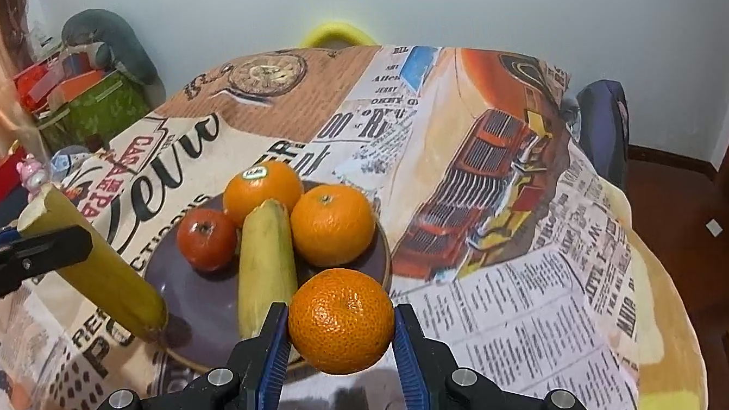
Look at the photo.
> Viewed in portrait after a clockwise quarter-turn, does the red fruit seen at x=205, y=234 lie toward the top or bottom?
top
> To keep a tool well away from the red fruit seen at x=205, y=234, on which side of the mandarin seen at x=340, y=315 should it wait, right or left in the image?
right
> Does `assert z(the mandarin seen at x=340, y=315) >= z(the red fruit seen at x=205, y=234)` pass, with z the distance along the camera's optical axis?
no
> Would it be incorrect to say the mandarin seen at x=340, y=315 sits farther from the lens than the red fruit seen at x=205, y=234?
yes
